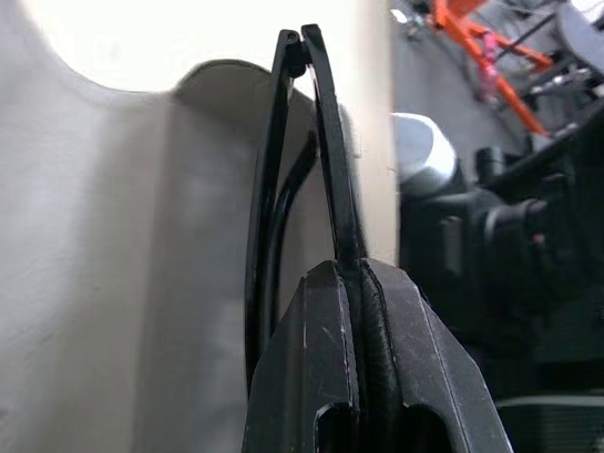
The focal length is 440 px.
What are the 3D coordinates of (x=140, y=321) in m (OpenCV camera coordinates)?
(-0.041, 0.025, 0.112)

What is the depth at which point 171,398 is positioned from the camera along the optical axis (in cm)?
10.9

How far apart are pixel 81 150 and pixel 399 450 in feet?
0.35

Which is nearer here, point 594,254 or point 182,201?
point 182,201

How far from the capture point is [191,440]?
108mm

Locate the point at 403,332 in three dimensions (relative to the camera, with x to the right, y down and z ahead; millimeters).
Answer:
(16, 17, 67)

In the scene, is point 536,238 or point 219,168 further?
point 536,238

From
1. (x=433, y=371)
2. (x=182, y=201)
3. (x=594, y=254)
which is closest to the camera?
(x=433, y=371)

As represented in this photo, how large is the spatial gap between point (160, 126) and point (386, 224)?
0.10 meters

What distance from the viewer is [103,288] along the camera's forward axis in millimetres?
110

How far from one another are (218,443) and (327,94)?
93 mm

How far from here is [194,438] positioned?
109 mm

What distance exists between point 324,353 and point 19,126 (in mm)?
101

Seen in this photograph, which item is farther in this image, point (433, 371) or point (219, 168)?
point (219, 168)

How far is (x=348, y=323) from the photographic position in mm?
70

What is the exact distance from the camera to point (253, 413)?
0.06 meters

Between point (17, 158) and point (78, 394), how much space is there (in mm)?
60

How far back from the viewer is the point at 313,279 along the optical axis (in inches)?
3.30

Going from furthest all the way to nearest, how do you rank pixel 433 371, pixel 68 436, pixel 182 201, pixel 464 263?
1. pixel 464 263
2. pixel 182 201
3. pixel 68 436
4. pixel 433 371

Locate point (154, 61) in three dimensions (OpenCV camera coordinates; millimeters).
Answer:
(-48, -54, 143)

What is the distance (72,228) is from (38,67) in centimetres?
4.8

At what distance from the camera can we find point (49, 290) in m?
0.10

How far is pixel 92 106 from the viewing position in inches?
4.95
